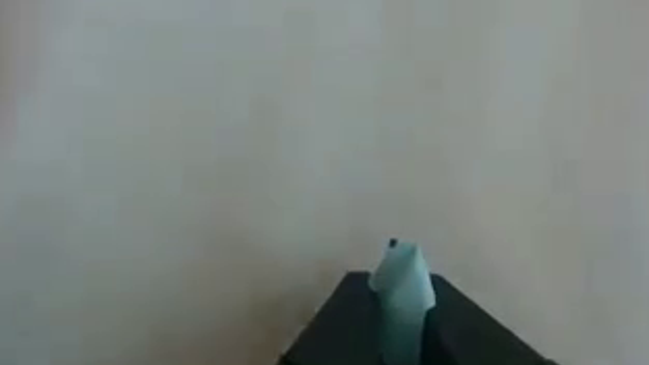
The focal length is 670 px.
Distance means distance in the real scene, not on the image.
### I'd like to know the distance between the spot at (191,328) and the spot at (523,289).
Roughly 57 millimeters.

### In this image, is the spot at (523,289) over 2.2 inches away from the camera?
Yes

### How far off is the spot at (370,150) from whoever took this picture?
About 118 millimeters.

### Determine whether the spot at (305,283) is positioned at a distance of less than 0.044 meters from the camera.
No

